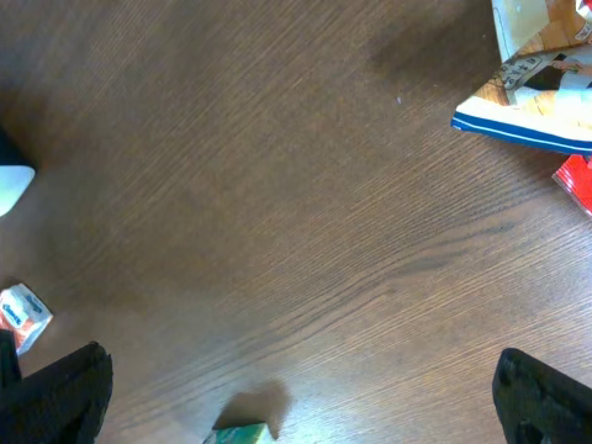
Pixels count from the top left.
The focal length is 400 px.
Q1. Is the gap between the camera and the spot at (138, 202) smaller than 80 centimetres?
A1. Yes.

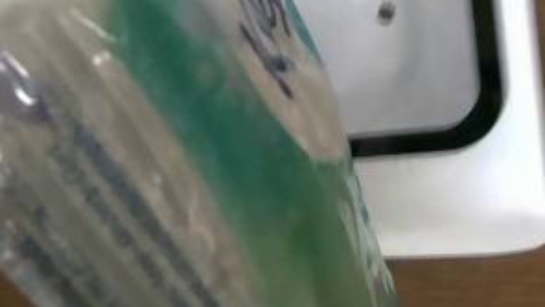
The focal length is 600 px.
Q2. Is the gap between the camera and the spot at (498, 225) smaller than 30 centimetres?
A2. Yes.

